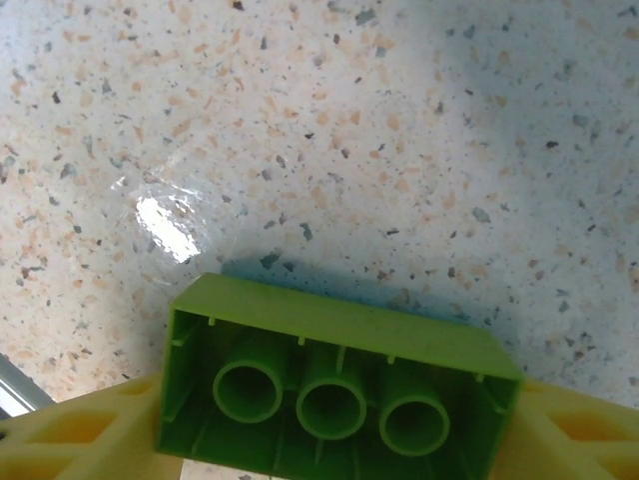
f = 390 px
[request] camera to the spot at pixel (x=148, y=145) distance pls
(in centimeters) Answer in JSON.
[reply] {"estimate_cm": 8.4}
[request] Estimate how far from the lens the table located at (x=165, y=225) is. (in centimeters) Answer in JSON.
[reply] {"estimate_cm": 8.8}
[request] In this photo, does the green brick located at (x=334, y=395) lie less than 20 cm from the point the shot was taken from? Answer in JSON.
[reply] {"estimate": true}
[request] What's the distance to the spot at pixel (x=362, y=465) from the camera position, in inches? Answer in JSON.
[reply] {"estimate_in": 3.2}
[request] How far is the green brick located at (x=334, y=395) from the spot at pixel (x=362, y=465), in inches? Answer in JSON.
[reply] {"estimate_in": 0.6}
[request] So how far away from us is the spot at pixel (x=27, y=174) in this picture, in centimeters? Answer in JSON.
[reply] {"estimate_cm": 8.7}
